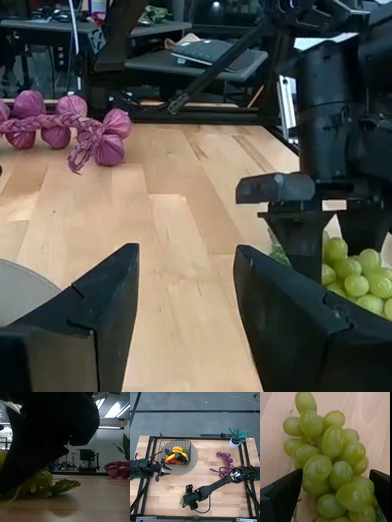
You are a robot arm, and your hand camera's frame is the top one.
how far left-right is the green grapes at 366,285 relative to the hand
Measure in mm.
=> Right: 163 mm.
How much more must the gripper move forward for its fingers to be level with the green grapes at 366,285 (mm)?
=> ~151 mm.
